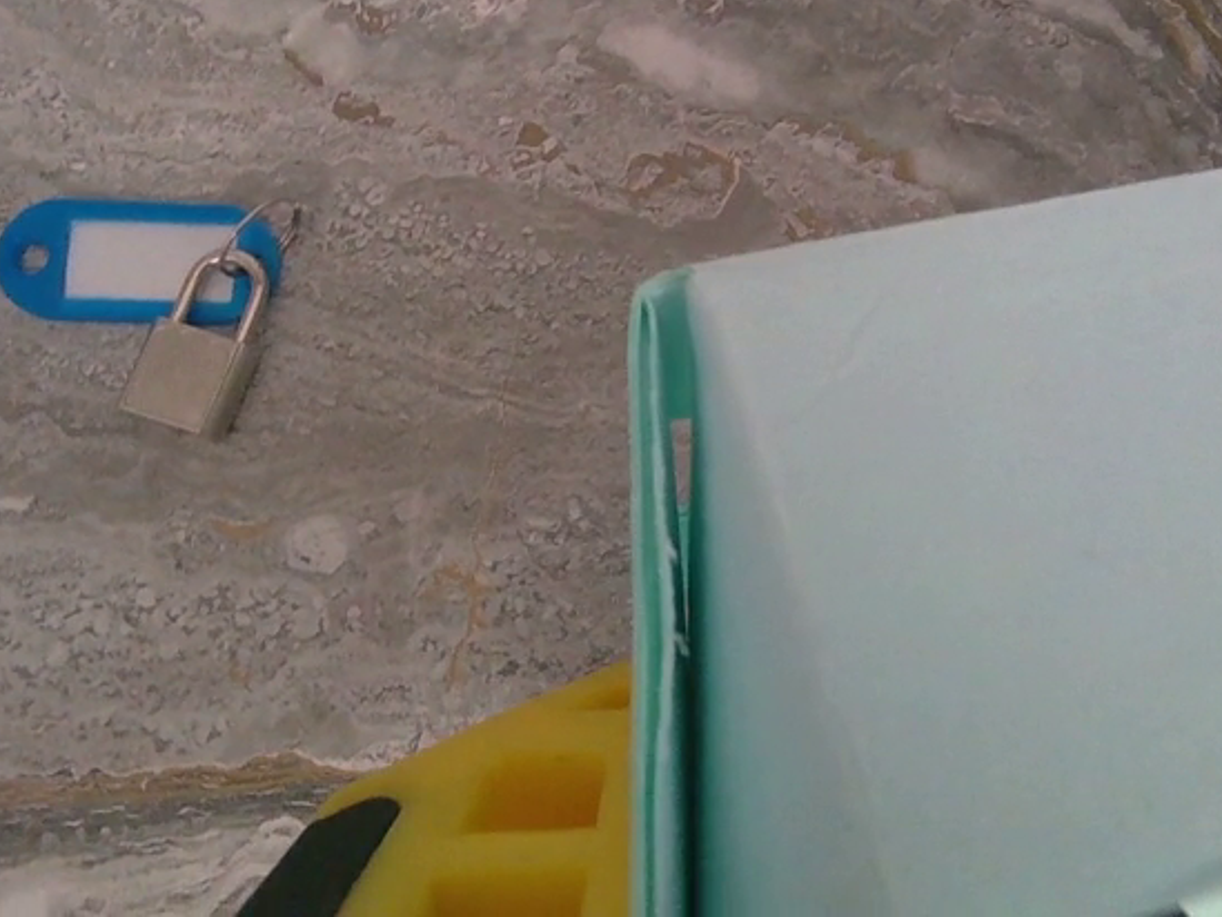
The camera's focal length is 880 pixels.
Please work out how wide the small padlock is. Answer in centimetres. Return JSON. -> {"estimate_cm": 1.7}
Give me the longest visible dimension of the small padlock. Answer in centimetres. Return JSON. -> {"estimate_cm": 3.2}
